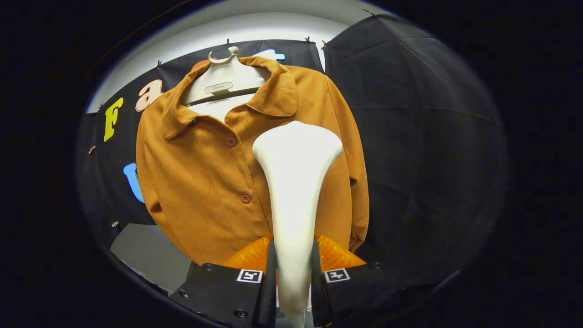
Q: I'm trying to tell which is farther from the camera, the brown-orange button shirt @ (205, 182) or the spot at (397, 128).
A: the spot at (397, 128)
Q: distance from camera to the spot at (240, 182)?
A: 8.0 in
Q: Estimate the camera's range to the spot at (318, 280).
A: 2.5 in
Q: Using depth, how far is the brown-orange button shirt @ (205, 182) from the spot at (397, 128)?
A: 26.8 in
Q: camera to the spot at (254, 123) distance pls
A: 7.9 in
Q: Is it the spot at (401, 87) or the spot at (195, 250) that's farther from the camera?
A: the spot at (401, 87)
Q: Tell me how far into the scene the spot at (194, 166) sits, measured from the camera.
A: 7.5 in
